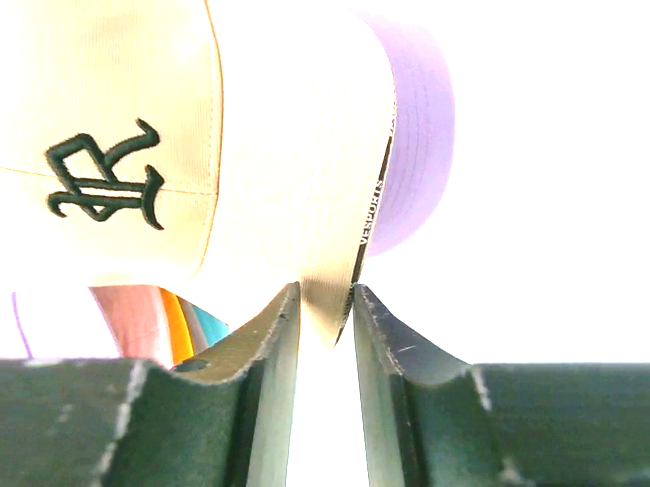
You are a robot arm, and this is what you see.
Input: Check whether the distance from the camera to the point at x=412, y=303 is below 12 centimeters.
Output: no
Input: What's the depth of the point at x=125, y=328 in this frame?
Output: 25.4 centimeters
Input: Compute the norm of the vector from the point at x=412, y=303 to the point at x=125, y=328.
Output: 18.8 centimeters
